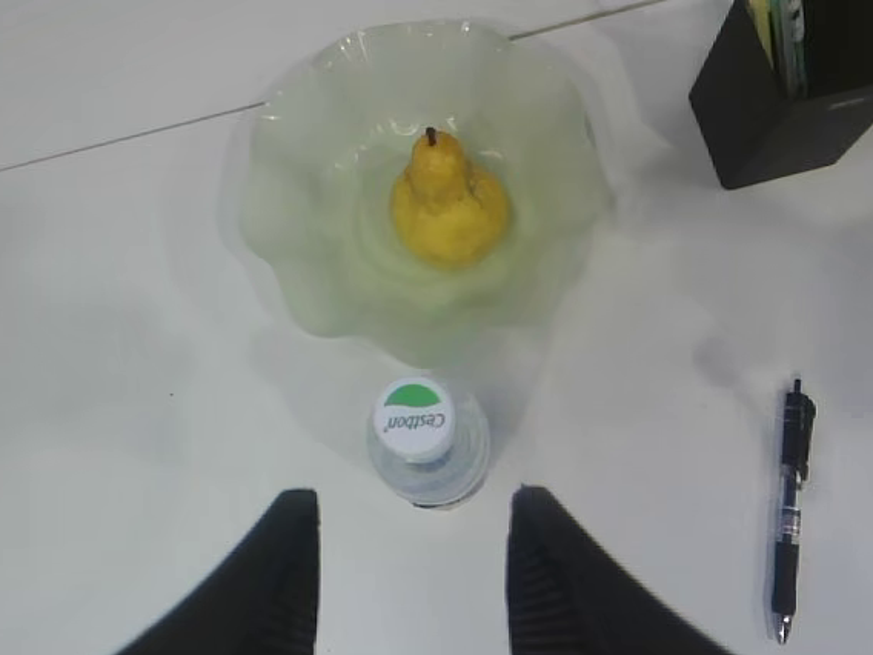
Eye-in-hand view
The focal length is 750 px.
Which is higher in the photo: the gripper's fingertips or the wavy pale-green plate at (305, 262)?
In the photo, the wavy pale-green plate at (305, 262) appears higher than the gripper's fingertips.
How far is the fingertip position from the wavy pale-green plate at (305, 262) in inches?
About 14.1 inches straight-line.
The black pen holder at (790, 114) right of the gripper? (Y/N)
Y
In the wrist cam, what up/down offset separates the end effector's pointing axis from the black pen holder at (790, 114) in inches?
About 1.6 inches up.
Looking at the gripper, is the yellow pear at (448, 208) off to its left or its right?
Should be right.
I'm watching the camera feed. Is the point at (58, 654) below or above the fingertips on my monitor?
In the picture, the point at (58, 654) is below the fingertips.
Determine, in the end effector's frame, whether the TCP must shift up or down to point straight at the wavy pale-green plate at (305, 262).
It's down.
